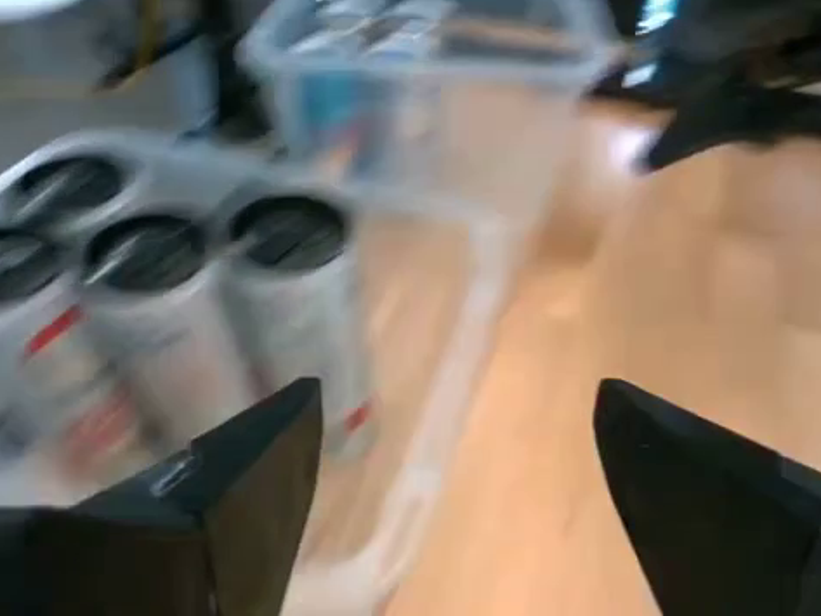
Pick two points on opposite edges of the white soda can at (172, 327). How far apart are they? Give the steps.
Actual size ≈ 5.0 cm
Edge pixels: (108, 347), (223, 312)
Apparent size = √((223 - 108)² + (347 - 312)²) = 120 px
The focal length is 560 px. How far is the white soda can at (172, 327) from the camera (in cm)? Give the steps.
Distance = focal length · actual size / apparent size = 560 · 5.0 / 120 = 23.3 cm
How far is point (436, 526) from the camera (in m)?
0.32
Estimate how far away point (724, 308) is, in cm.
43.0
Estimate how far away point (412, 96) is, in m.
0.41
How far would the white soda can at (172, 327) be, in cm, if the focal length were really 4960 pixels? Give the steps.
Distance = focal length · actual size / apparent size = 4960 · 5.0 / 120 = 206.7 cm
